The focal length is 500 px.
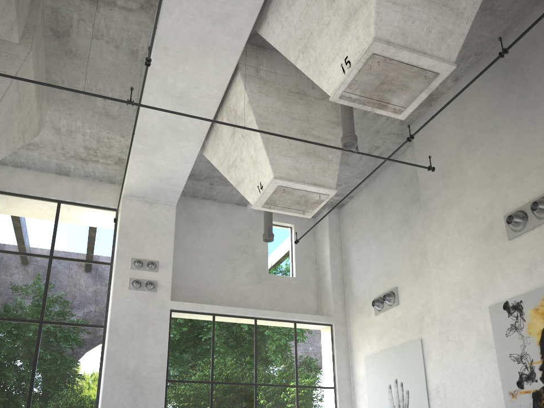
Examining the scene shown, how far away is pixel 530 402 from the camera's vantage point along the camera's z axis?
7255 millimetres

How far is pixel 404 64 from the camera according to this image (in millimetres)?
6379

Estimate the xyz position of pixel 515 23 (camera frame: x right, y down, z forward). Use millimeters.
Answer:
(4286, -3124, 9341)

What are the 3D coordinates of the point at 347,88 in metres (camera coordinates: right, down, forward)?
(0.98, -1.48, 6.73)

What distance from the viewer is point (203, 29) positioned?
834 cm

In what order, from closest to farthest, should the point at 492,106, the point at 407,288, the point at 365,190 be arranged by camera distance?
the point at 492,106 < the point at 407,288 < the point at 365,190

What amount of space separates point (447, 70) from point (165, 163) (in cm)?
699

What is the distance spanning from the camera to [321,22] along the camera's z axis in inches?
275

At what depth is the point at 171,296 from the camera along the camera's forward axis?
13.0m

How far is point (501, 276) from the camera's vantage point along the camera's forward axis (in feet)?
27.4

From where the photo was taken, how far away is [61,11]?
8.93 m

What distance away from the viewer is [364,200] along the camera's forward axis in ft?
46.3

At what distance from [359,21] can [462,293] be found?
5.37 metres

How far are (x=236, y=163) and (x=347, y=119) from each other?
9.84 ft

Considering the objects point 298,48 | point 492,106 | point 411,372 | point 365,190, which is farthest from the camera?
point 365,190

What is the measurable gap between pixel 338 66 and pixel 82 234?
59.6 metres

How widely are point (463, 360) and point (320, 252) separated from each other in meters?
6.81

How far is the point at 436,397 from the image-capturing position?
32.1 feet

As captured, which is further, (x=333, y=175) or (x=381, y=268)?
(x=381, y=268)

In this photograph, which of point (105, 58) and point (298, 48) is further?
point (105, 58)

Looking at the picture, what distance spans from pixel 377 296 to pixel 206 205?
5.59m

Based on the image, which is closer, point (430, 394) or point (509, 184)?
point (509, 184)

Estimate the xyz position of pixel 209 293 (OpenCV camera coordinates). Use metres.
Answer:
(-1.73, 2.46, 13.42)
